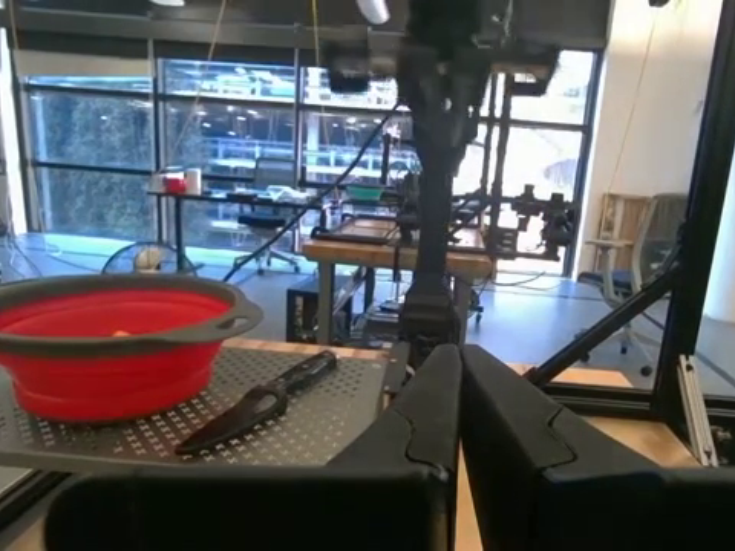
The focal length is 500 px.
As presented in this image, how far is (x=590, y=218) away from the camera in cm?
366.5

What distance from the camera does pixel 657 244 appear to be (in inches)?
115.44

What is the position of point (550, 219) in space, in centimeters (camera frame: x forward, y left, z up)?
(208.1, -79.5, 24.2)

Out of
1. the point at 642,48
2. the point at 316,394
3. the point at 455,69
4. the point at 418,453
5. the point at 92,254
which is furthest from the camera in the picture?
the point at 92,254

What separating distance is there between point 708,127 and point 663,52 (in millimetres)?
3598

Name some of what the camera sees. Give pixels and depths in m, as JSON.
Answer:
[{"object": "bowl", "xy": [103, 345], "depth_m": 0.340}, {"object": "black-handled knife", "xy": [256, 404], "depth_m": 0.401}]

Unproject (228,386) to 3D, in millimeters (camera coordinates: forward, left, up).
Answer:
(450, 120, -98)

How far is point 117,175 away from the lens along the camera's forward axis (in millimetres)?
4199

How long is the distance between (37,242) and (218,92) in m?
1.88

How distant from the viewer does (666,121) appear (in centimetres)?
345.6

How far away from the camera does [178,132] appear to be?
160.84 inches

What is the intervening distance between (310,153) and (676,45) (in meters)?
2.83

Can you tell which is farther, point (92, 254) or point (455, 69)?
point (92, 254)

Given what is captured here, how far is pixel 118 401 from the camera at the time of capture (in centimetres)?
37.0

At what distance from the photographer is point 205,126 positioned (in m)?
4.04

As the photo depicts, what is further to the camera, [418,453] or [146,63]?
[146,63]

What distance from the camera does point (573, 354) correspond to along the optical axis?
68.9 centimetres

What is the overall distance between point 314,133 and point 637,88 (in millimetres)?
2449
